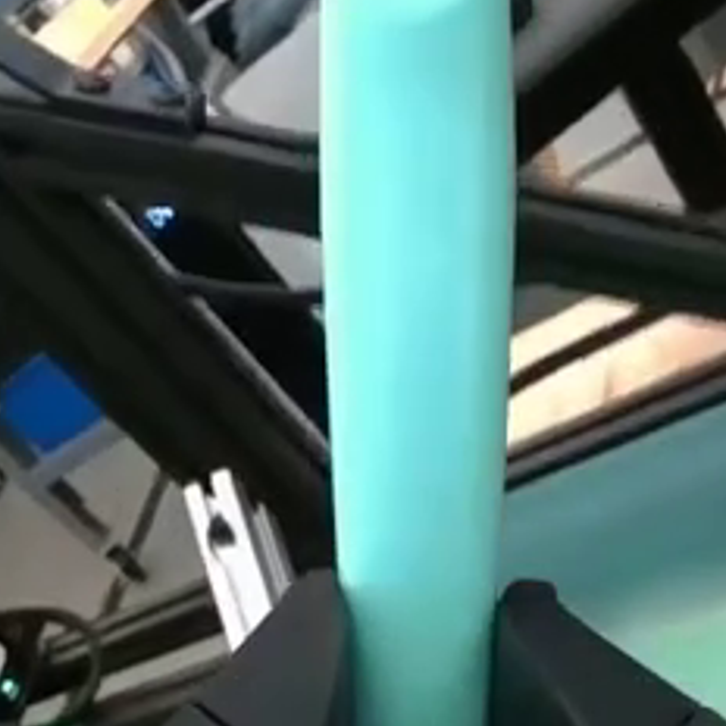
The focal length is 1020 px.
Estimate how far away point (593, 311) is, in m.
0.429
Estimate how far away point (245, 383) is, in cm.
30.6
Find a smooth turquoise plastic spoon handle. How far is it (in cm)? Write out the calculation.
Location: (414, 289)
Opposite edges: (333, 456), (505, 456)
Size in the image = 505 − 333 = 172 px
True size ≈ 1.5 cm
Distance from the camera = focal length × true size ÷ size in the image = 1020 × 1.5 ÷ 172 = 8.9 cm
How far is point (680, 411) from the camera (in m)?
0.362
